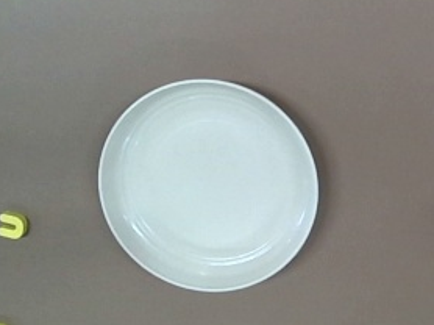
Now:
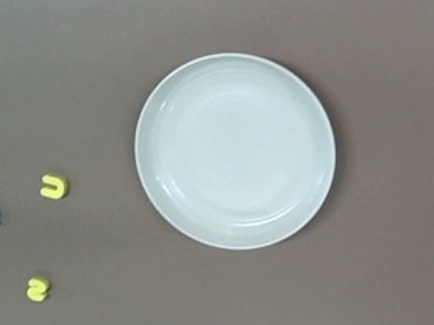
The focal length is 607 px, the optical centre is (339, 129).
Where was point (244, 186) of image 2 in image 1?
[220, 222]
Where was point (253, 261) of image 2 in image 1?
[232, 302]
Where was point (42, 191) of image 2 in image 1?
[0, 231]
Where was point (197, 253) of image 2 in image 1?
[171, 295]
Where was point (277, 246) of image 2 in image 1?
[257, 286]
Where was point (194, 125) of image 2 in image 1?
[163, 157]
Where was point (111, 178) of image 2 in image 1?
[75, 216]
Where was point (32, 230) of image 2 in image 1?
out of view
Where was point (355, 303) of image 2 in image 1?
out of view
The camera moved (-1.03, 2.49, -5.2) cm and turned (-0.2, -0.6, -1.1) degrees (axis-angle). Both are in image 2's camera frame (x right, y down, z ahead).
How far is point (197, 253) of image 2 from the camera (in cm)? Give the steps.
Match in image 1: (171, 295)
Lens distortion: small
With the camera's turn undone = (171, 295) rotated by (0.2, 0.6, 1.1) degrees = (175, 289)
Parallax in y = 289 - 253 = 36 px
Pixels from centre = 289 - 129 = 160 px
Depth = (focal length * move down - pixels from centre * move ahead) / parallax = (607 * 2.49 - 160 * (-5.2)) / 36 = (1511.43 - (-832)) / 36 = 2343.43 / 36 = 65.1 cm
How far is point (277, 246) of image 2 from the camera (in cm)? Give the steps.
Match in image 1: (257, 286)
Lens distortion: small
With the camera's turn undone = (257, 286) rotated by (0.2, 0.6, 1.1) degrees = (261, 282)
Parallax in y = 282 - 246 = 36 px
Pixels from centre = 282 - 129 = 153 px
Depth = (focal length * move down - pixels from centre * move ahead) / parallax = (607 * 2.49 - 153 * (-5.2)) / 36 = (1511.43 - (-795.6)) / 36 = 2307.03 / 36 = 64.1 cm
